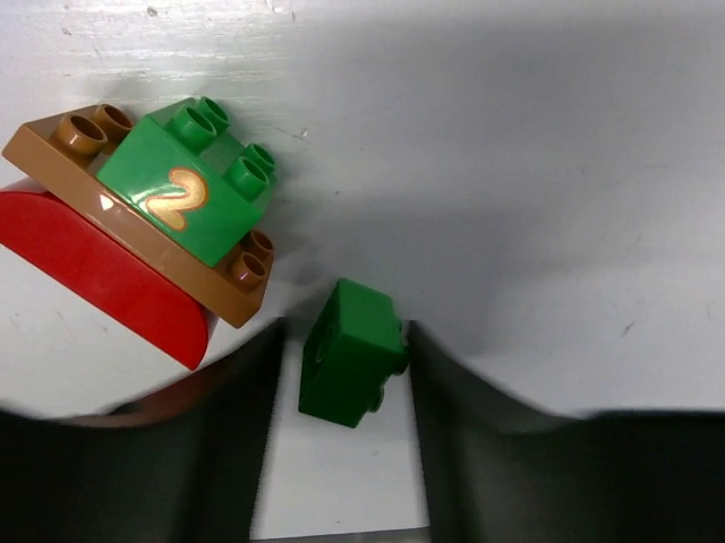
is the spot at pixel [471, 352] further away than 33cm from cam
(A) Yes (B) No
B

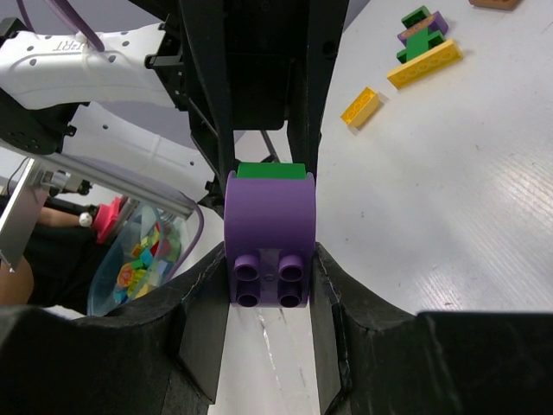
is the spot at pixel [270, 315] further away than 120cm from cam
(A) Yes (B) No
B

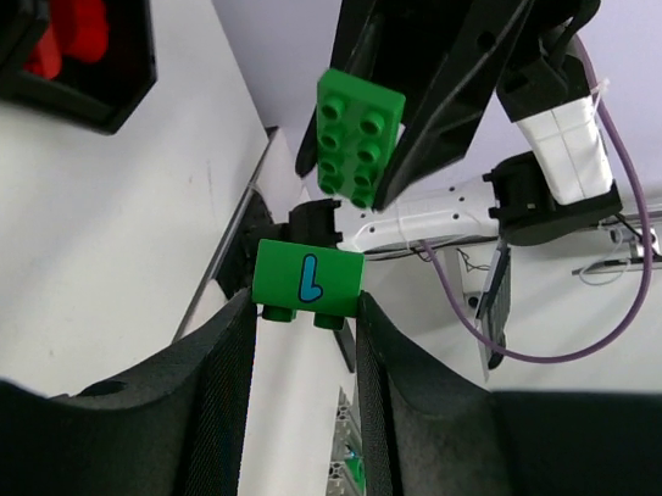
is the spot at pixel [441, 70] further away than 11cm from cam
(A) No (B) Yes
B

